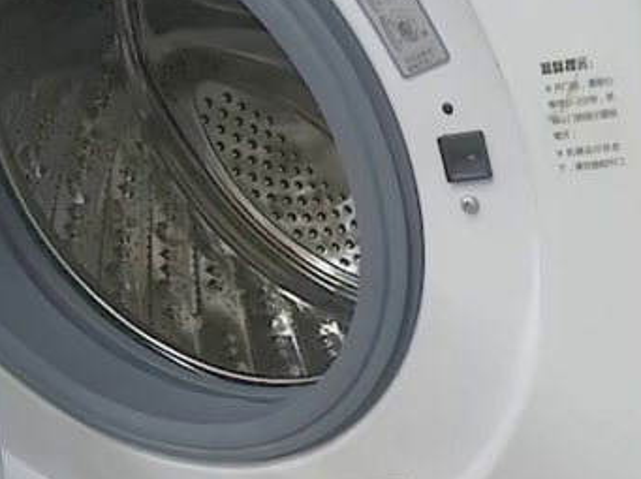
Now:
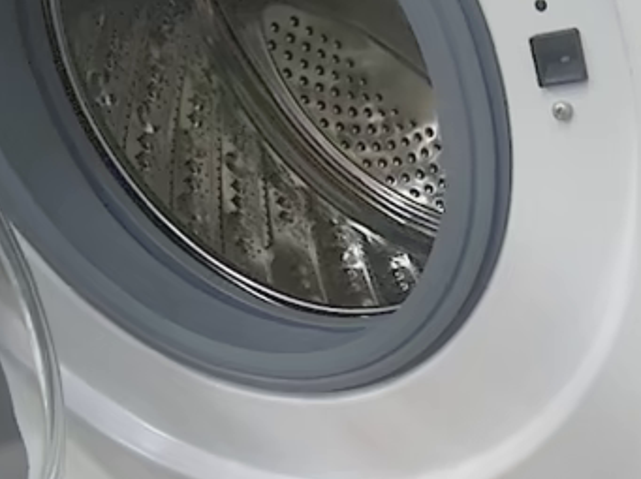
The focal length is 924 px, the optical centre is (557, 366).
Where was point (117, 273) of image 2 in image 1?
[40, 345]
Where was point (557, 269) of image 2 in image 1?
[467, 349]
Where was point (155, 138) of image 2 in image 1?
[84, 208]
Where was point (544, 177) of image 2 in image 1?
[454, 263]
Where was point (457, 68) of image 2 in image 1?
[370, 162]
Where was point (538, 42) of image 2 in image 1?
[446, 142]
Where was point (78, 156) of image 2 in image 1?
[4, 231]
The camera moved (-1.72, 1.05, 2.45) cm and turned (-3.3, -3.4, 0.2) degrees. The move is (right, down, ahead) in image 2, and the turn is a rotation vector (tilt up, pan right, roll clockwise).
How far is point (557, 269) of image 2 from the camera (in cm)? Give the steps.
In image 1: (467, 349)
Lens distortion: small
With the camera's turn undone = (467, 349) rotated by (3.3, 3.4, -0.2) degrees = (522, 296)
Parallax in x = 522 - 557 = -35 px
Pixels from centre = 522 - 557 = -35 px
Depth = (focal length * move right - pixels from centre * move ahead) / parallax = (924 * (-1.72) - (-35) * 2.45) / (-35) = (-1589.28 - (-85.75)) / (-35) = -1503.53 / (-35) = 43.0 cm
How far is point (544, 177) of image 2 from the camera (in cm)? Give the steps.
In image 1: (454, 263)
Lens distortion: small
With the camera's turn undone = (454, 263) rotated by (3.3, 3.4, -0.2) degrees = (508, 210)
Parallax in x = 508 - 544 = -36 px
Pixels from centre = 508 - 557 = -49 px
Depth = (focal length * move right - pixels from centre * move ahead) / parallax = (924 * (-1.72) - (-49) * 2.45) / (-36) = (-1589.28 - (-120.05)) / (-36) = -1469.23 / (-36) = 40.8 cm
